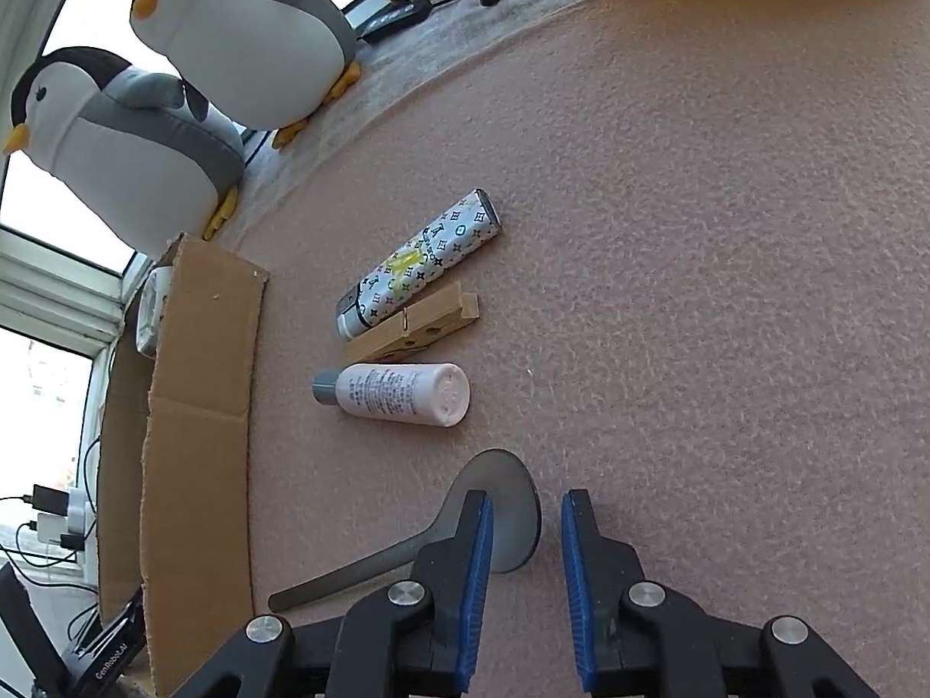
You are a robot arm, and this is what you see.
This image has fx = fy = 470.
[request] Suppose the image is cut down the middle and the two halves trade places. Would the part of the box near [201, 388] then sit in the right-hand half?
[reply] yes
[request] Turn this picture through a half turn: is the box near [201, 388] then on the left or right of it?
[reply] right
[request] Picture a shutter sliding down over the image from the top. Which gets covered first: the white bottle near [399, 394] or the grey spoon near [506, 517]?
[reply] the white bottle
